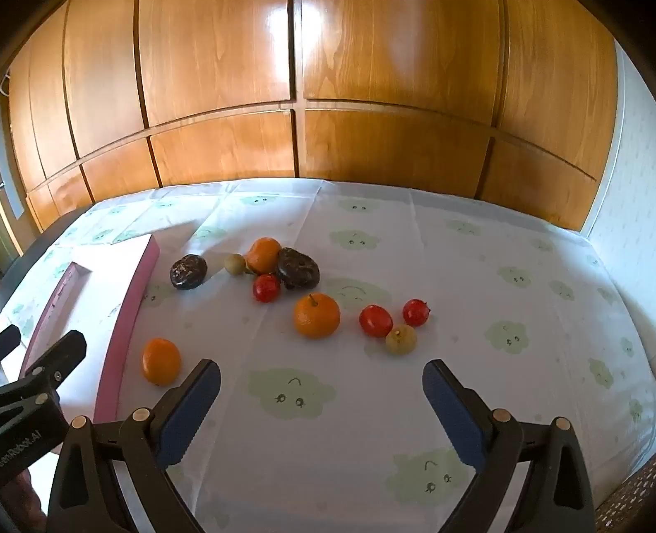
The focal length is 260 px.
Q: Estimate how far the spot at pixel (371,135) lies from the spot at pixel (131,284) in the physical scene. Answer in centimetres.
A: Close to 44.9 centimetres.
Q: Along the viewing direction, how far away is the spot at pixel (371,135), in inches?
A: It's 16.9 inches away.
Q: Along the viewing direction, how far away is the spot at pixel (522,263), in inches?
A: Close to 12.3 inches.
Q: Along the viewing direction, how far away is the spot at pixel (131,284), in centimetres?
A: It's about 22.0 centimetres away.
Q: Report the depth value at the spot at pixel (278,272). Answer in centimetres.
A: 24.6 centimetres from the camera.
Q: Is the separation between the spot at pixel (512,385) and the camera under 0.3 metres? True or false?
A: True
